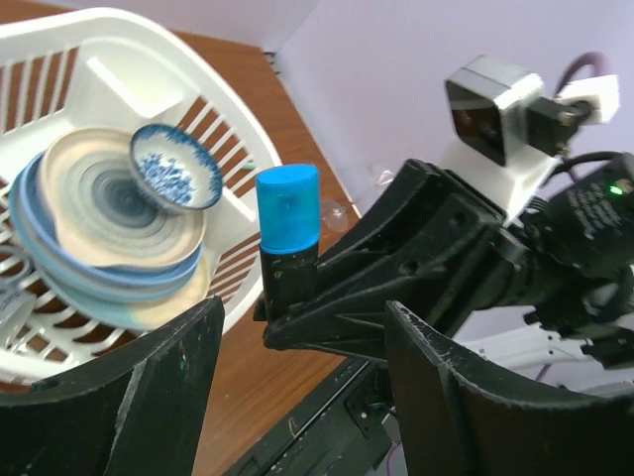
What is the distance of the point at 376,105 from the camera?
88.2cm

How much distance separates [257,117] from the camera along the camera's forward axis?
2.638ft

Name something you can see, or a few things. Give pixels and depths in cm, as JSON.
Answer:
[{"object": "marker", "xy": [288, 233], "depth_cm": 16.0}, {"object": "small blue-patterned bowl", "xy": [176, 167], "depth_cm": 50.4}]

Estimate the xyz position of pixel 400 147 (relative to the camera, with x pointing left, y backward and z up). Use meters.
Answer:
(-0.175, -0.873, 0.212)

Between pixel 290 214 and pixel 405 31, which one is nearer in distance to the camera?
pixel 290 214

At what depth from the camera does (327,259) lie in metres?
0.210

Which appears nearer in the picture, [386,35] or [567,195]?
[567,195]

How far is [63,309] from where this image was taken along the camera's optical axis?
39.1 cm

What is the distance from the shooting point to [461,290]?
201 mm

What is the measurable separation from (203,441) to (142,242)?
245mm

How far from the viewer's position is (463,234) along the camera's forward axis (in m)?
0.179

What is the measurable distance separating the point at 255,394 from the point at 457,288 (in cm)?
41.2

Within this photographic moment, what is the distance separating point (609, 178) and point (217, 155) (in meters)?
0.502

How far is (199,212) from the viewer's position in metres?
0.507

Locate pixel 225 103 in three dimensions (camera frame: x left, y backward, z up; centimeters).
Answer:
(13.1, -51.6, 18.4)

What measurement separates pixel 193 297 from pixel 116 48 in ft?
1.028

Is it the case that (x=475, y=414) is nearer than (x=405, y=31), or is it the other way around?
(x=475, y=414)

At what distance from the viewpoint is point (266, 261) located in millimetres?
172
